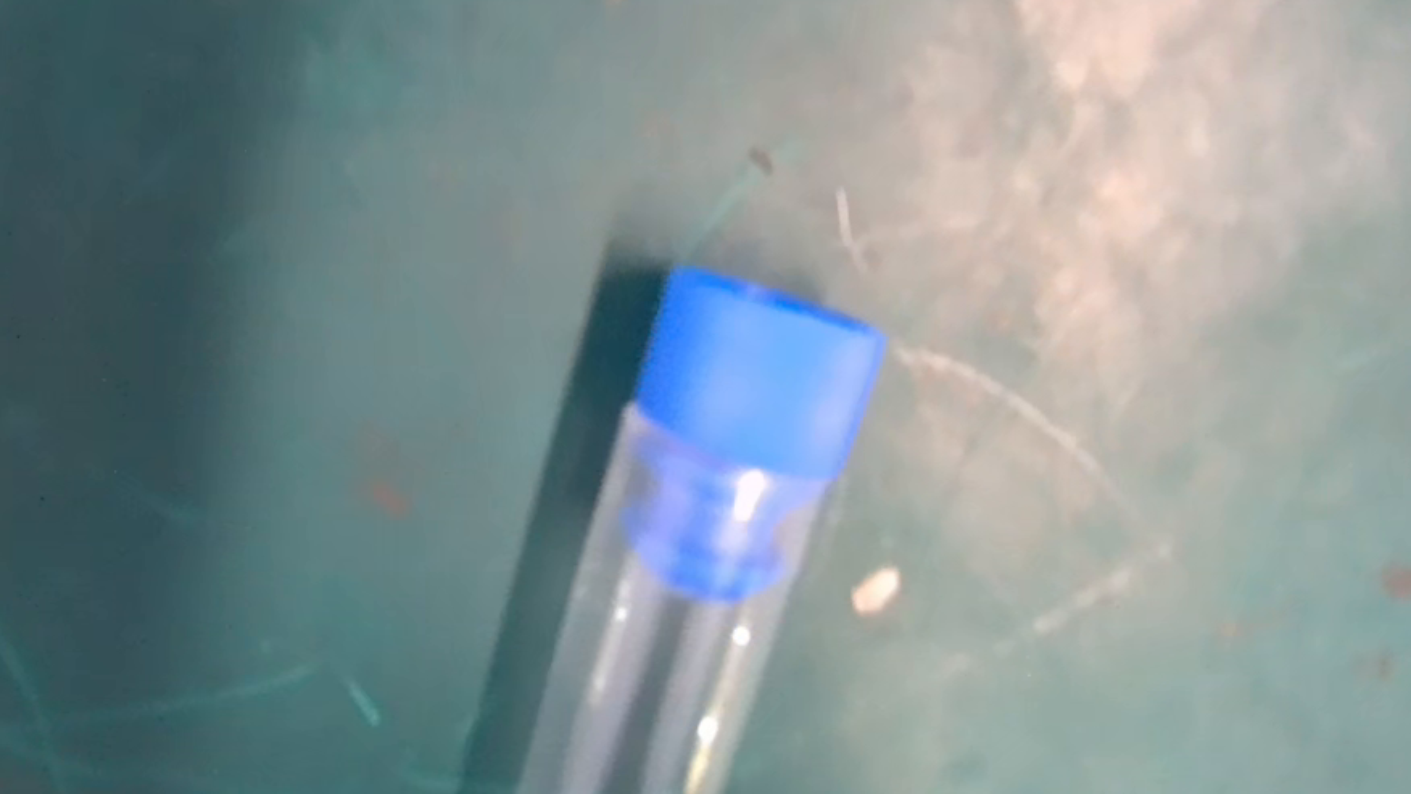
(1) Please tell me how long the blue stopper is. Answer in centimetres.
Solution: 1.7 centimetres or so.
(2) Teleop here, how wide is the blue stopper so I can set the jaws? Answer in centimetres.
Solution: Somewhere near 1.2 centimetres.
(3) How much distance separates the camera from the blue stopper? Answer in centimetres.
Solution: About 7.8 centimetres.
